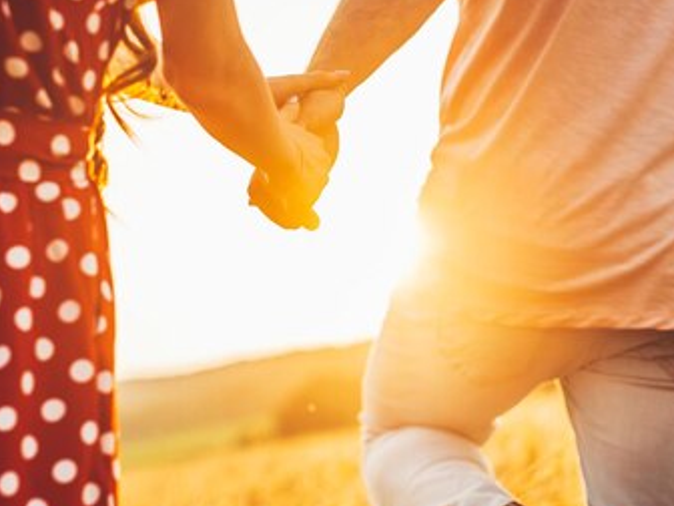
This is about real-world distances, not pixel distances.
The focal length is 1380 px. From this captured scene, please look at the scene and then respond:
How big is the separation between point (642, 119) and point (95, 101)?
3.55 feet

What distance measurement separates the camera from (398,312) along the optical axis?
98.7 inches

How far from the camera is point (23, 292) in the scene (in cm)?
145

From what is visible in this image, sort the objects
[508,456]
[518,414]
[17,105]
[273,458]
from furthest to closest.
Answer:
[273,458] → [518,414] → [508,456] → [17,105]

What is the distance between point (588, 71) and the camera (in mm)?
2312

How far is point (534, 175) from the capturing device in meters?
2.32

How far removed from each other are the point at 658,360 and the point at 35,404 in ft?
4.09

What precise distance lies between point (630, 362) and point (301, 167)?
789mm

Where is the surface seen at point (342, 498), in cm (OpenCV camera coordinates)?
(1, 73, 414)

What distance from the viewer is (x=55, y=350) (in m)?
1.48

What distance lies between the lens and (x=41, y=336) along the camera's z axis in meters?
1.47

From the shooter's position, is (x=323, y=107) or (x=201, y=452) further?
(x=201, y=452)

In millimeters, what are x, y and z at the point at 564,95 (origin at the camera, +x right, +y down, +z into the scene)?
(376, -261, 2311)

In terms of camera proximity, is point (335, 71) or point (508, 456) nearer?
point (335, 71)

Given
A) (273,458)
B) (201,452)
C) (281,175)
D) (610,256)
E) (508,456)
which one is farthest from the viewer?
(201,452)

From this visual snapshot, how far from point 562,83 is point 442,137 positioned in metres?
0.26

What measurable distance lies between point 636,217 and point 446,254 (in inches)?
13.1

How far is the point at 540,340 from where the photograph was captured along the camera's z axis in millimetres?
2374

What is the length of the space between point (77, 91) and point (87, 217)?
0.14 m

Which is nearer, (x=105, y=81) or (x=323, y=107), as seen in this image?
(x=105, y=81)

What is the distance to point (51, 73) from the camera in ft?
4.85

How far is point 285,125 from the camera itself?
186 cm

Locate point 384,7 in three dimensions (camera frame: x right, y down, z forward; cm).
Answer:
(8, -43, 243)
